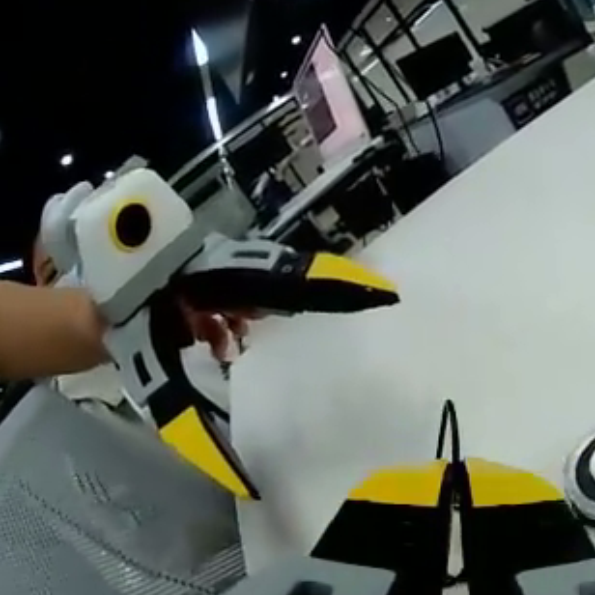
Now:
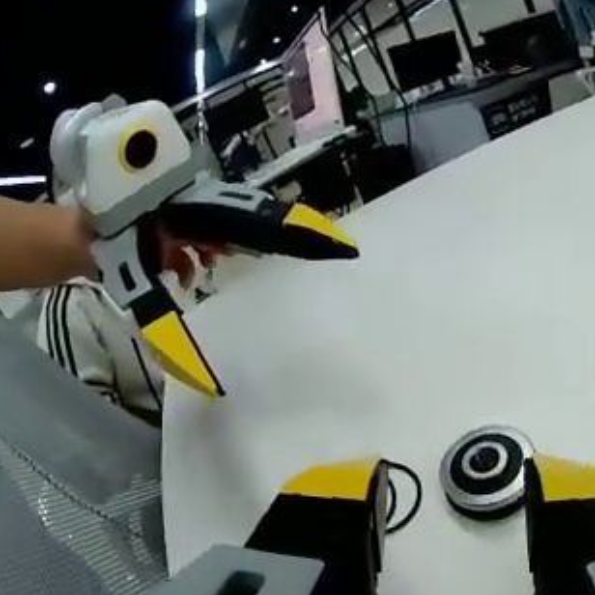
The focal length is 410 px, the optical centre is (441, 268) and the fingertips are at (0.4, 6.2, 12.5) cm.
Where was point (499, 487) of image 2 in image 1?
out of view
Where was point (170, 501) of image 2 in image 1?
[251, 564]
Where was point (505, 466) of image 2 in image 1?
out of view
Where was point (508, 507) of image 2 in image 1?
out of view
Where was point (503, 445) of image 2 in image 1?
out of view
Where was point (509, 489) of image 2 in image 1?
out of view
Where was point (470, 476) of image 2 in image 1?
out of view
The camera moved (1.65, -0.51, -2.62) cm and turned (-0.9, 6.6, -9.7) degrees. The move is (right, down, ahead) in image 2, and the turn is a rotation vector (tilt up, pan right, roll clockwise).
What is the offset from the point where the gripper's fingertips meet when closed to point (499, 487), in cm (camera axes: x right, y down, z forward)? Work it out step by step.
In image 1: out of view, so can't triangulate
Depth by eye: about 14.6 cm
Right of the camera: about 2.3 cm
Down from the camera: about 8.7 cm
Offset = (right, down, depth) - fingertips = (2.3, 8.7, 14.6) - (0.4, 6.2, 12.5) = (1.9, 2.5, 2.1) cm
Between the fingers? no
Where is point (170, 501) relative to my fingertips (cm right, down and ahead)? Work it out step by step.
In image 1: (251, 564)
Lens distortion: too large to triangulate
Depth by eye: about 20.1 cm
Right of the camera: about -18.5 cm
Down from the camera: about 15.9 cm
Offset = (right, down, depth) - fingertips = (-18.5, 15.9, 20.1) - (0.4, 6.2, 12.5) = (-18.9, 9.7, 7.6) cm
Between the fingers? no
